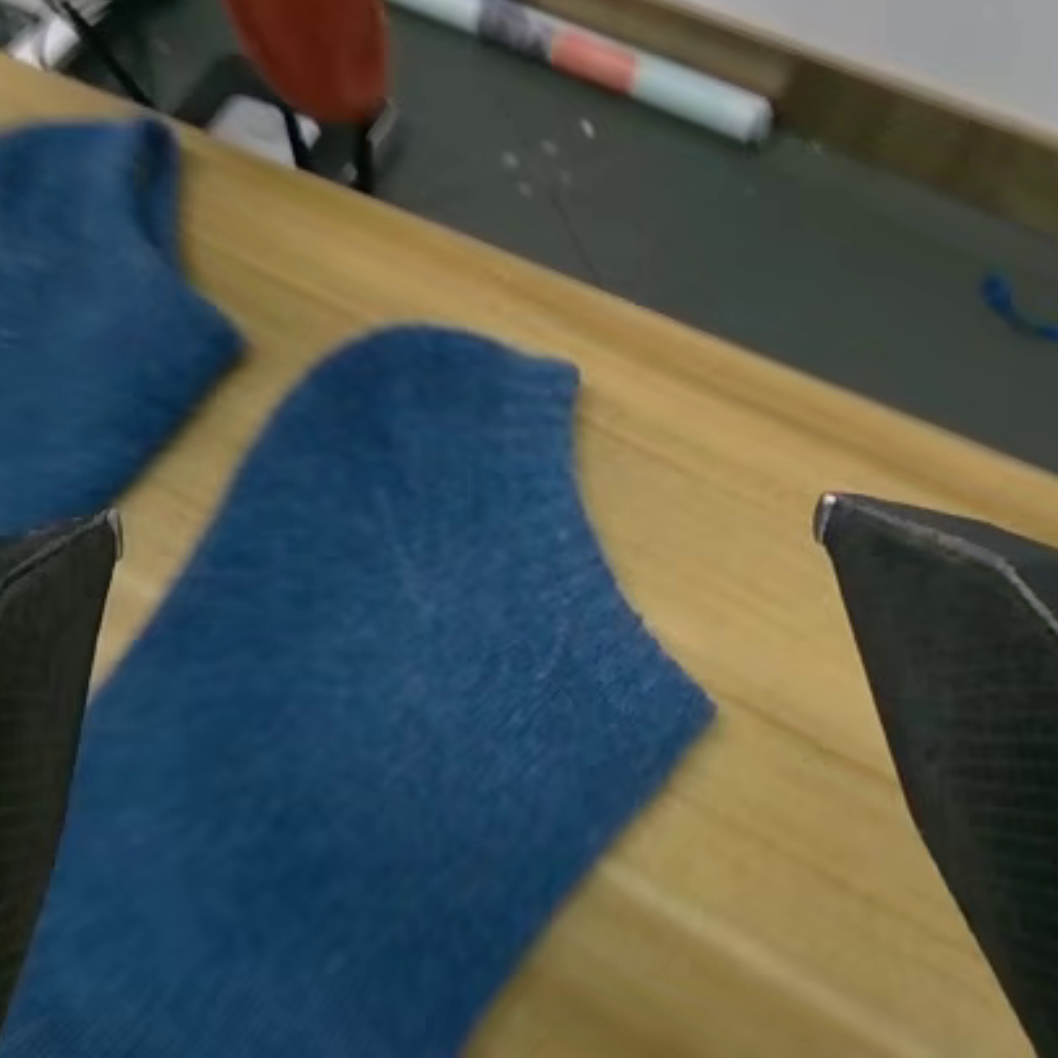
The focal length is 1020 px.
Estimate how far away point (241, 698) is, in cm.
17.0
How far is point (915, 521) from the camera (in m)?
0.09
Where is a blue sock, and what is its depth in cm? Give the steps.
Location: (393, 711)
Opposite edges: (150, 628), (569, 890)
Apparent span = √((569 - 150)² + (890 - 628)²) = 494 px
Physical span ≈ 8.2 cm
Distance from the camera = focal length × physical span / apparent span = 1020 × 8.2 / 494 = 16.9 cm
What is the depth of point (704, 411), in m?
0.18
